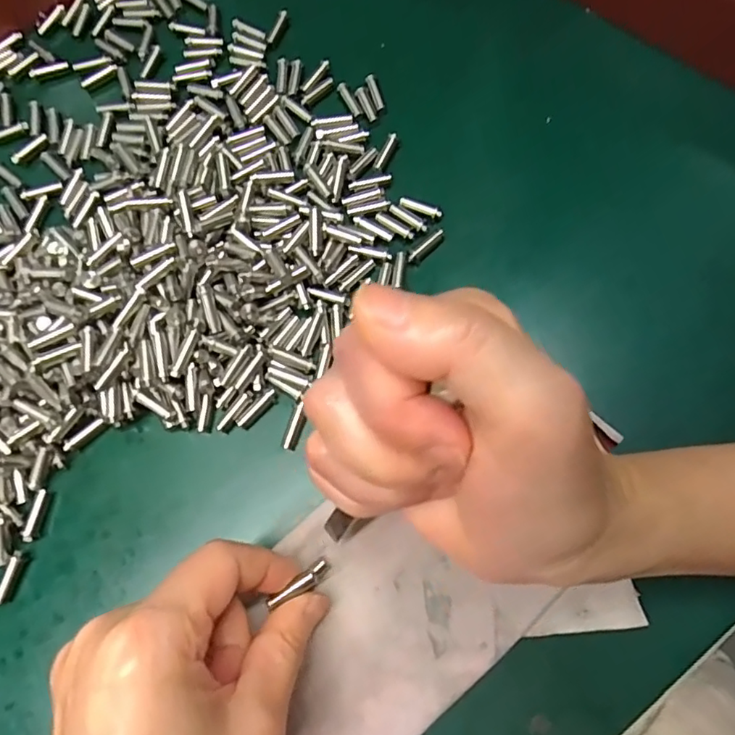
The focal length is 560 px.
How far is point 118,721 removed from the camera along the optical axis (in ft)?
0.469

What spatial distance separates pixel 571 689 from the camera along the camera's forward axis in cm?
20.6

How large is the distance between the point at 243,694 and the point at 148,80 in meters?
0.289

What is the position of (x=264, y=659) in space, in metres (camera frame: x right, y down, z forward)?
(-0.033, 0.094, 0.179)

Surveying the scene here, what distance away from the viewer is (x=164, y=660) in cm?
14.9

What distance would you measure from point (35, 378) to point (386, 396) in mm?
175

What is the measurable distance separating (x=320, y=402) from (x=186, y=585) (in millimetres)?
72

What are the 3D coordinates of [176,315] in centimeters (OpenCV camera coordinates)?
(-8.2, -2.2, 23.8)

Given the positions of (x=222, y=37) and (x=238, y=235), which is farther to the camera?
(x=222, y=37)

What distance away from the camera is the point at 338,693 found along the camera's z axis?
0.207 meters

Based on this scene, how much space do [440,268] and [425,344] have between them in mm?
415

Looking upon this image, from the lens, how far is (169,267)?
249mm

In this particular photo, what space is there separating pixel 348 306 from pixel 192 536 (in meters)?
0.120

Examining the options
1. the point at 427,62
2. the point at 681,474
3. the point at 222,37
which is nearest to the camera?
the point at 681,474

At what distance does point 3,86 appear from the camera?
29.7 centimetres

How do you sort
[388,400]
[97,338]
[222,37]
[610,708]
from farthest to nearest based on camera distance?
1. [222,37]
2. [97,338]
3. [610,708]
4. [388,400]

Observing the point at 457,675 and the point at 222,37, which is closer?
the point at 457,675

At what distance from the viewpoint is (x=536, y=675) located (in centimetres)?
20.8

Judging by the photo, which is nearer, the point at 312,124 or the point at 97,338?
the point at 97,338

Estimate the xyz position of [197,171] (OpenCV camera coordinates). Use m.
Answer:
(-0.082, -0.094, 0.267)

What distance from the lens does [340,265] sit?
0.255m

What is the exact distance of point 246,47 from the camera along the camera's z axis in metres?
0.292

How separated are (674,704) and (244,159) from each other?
41.2 centimetres
